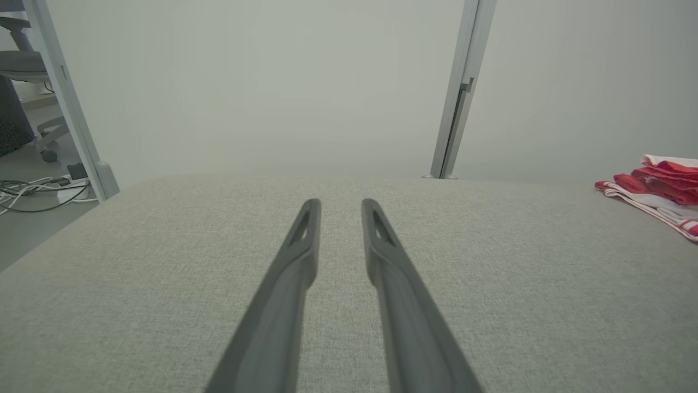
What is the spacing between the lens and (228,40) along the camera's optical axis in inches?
24.74

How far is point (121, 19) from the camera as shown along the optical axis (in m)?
0.611

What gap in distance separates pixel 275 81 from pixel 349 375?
0.655 metres

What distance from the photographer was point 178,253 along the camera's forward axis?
0.276m

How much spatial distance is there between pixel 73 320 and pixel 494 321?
0.341 meters

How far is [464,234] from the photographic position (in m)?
0.310

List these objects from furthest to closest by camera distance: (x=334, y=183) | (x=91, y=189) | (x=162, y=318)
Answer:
(x=91, y=189) → (x=334, y=183) → (x=162, y=318)

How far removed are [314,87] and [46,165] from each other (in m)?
1.782

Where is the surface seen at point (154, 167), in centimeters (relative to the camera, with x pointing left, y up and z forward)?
(58.7, 6.1, 80.6)

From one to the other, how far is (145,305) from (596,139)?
1.021 meters

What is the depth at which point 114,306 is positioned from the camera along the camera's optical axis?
21.9 centimetres

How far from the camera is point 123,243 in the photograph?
29.1cm

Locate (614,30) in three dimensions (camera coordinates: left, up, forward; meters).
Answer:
(-0.625, 0.368, 0.591)

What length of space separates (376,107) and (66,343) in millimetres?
664

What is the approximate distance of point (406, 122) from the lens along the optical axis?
2.327 feet

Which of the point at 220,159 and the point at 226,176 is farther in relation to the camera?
the point at 220,159

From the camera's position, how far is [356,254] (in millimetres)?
278

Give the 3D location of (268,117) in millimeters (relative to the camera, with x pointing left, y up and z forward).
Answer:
(212, 188, 714)

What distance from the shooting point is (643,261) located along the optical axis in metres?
0.272

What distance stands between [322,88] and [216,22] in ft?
0.930

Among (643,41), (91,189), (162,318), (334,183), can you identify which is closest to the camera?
(162,318)

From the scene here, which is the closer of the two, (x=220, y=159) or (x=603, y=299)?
(x=603, y=299)

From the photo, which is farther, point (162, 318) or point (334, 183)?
point (334, 183)
